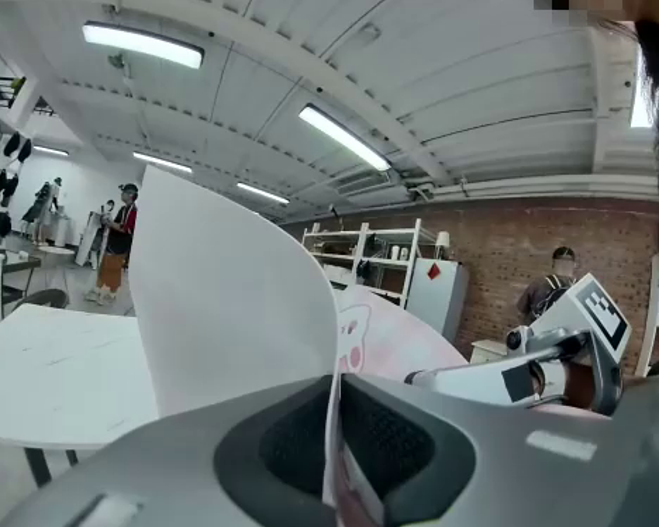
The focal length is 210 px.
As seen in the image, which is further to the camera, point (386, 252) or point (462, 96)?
point (386, 252)

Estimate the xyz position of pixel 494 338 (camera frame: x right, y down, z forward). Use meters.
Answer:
(1.964, 0.880, 2.043)

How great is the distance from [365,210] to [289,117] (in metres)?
2.405

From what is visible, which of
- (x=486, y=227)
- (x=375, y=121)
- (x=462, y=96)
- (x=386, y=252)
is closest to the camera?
(x=462, y=96)

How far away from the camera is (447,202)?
113.24 inches

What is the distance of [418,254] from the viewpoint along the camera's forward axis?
8.519 feet

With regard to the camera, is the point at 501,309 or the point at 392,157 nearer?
the point at 501,309

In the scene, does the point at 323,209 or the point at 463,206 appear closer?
the point at 463,206

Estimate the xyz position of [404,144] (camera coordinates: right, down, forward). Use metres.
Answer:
(0.862, -1.387, 2.215)

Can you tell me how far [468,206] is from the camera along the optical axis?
2595 mm

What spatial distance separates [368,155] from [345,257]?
1.729 metres

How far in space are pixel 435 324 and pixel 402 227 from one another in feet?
6.149

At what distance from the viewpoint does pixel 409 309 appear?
8.025 feet

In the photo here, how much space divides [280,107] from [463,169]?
2.519 m

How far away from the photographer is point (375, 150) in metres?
2.194

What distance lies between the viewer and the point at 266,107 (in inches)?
88.59

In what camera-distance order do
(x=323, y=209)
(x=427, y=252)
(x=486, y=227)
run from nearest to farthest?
(x=486, y=227) < (x=427, y=252) < (x=323, y=209)

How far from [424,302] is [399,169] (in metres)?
2.038

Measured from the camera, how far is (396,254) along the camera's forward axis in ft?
9.187

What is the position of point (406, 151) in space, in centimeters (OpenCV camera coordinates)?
(89.5, -132.9, 227.2)

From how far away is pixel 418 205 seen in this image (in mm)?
3285

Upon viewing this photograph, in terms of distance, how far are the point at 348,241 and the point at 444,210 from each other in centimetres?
184.7

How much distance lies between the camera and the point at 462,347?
233.0cm
